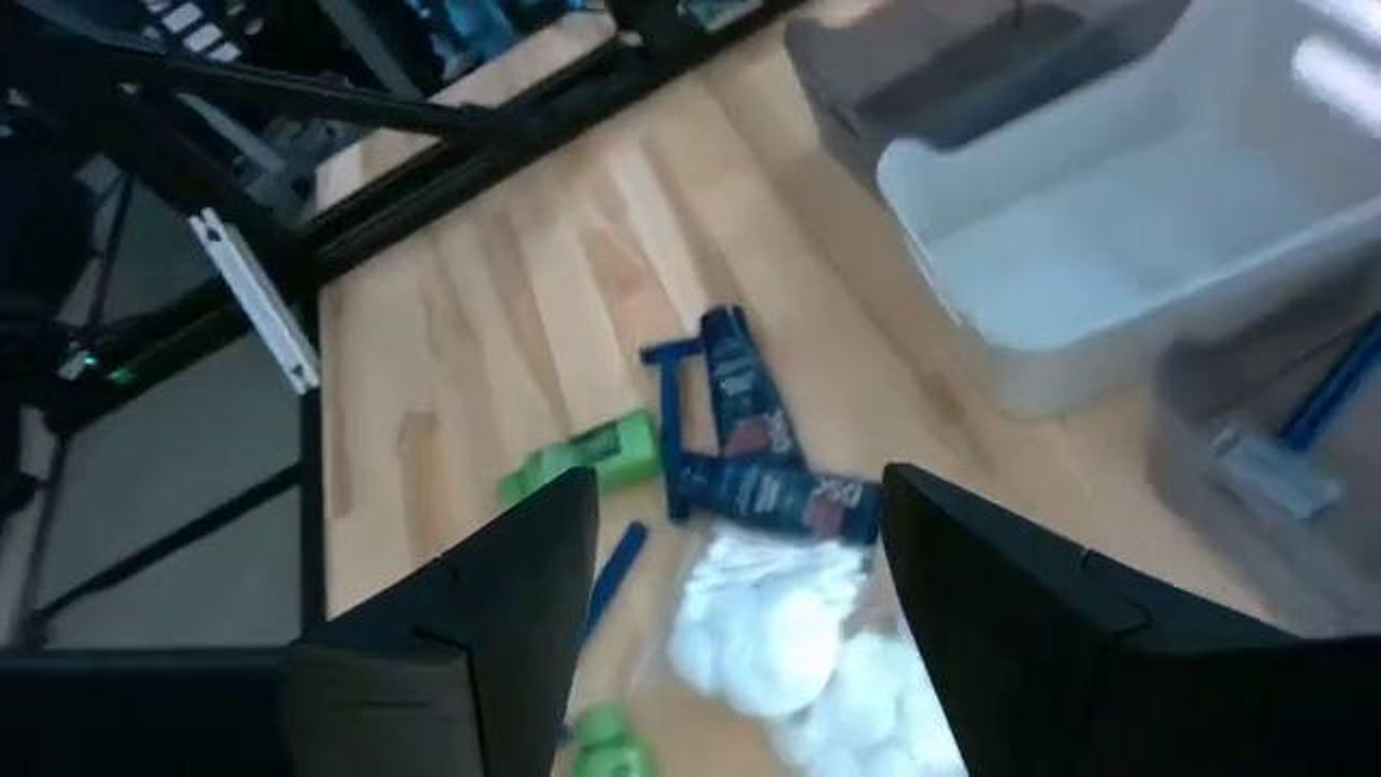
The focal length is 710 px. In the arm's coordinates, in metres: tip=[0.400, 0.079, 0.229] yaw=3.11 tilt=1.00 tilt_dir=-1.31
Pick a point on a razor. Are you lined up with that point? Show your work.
Razor: pixel (1295, 441)
Where the gripper would land, going straight down: (934, 706)
Gap right in the image ≈ 0.158 m
Gap up in the image ≈ 0.093 m
Image right, in the arm's axes = (cos(yaw), sin(yaw)) = (cos(3.11), sin(3.11)) = (-1.000, 0.032)
Image up, in the arm's axes = (-sin(yaw), cos(yaw)) = (-0.032, -1.000)
Move = gap right · image right + gap up · image up = 0.158 · (-1.000, 0.032) + 0.093 · (-0.032, -1.000) = (-0.161, -0.088) m
Goal = tip + move = (0.400, 0.079) + (-0.161, -0.088) = (0.239, -0.009) m
Distance to move = √((-0.161)² + (-0.088)²) = 0.183 m
Lined up (within 0.02 m)? 0.183 ≥ 0.02, so no
